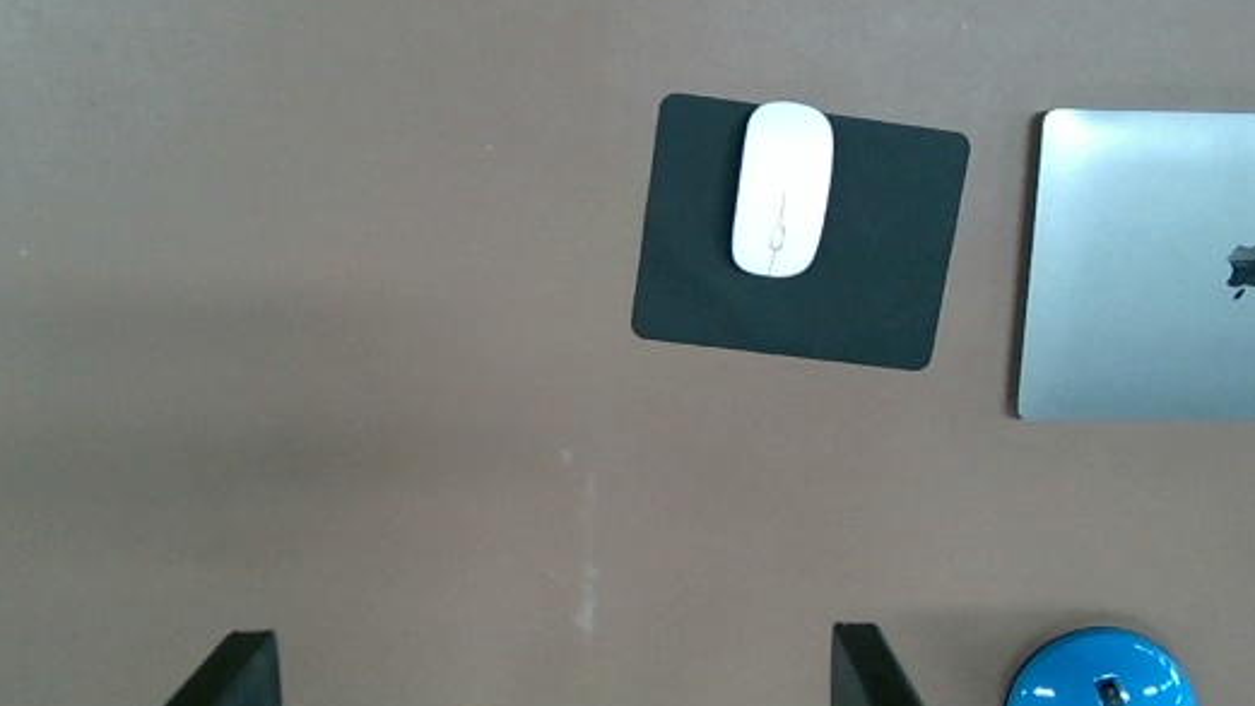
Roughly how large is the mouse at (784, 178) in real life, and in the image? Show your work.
Real span ≈ 11.4 cm
Endpoints: (771, 278), (795, 103)
Span in pixels = √((795 - 771)² + (278 - 103)²) = 177 px
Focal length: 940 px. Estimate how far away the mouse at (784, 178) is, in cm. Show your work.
Depth = focal length · real span / span in pixels = 940 · 11.4 / 177 = 60.5 cm
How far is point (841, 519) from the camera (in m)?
0.658
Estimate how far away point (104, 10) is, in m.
0.577
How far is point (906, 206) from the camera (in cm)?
62.1
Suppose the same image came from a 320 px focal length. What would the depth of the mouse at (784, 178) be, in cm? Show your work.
Depth = focal length · real span / span in pixels = 320 · 11.4 / 177 = 20.6 cm
